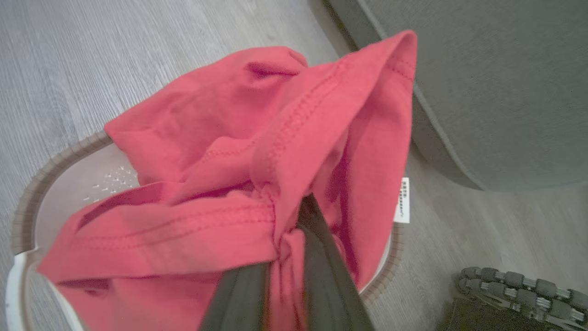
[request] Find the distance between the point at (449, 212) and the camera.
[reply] about 18.2 inches
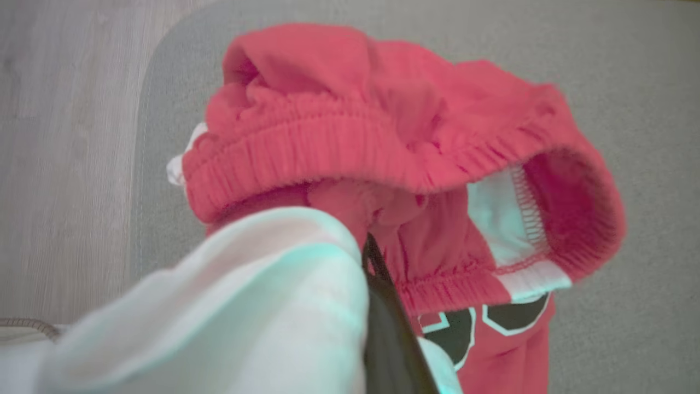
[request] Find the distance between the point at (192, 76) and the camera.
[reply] about 10.2 inches
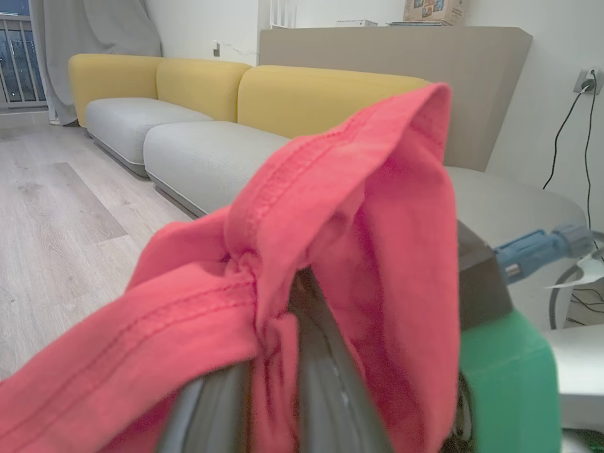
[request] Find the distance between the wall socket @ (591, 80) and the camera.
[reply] about 43.9 inches
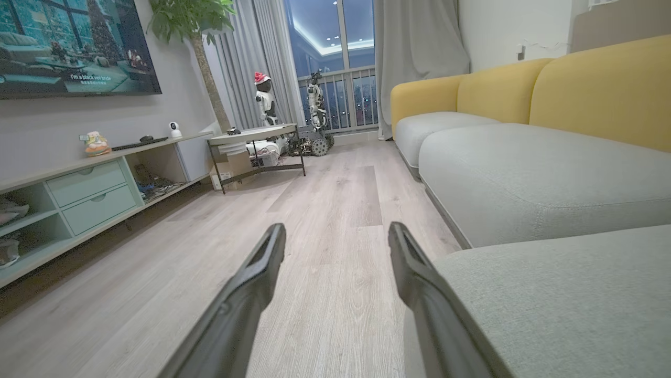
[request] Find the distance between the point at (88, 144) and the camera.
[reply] about 62.3 inches
